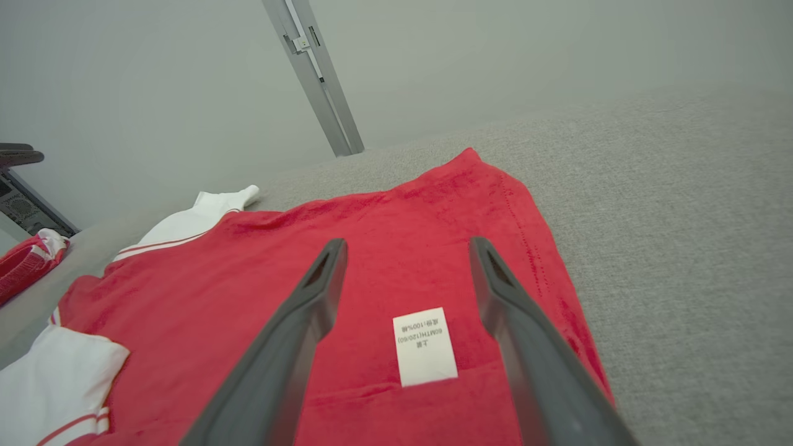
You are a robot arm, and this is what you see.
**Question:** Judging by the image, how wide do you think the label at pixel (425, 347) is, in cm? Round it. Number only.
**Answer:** 3

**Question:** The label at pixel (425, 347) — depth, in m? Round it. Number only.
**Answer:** 0.15

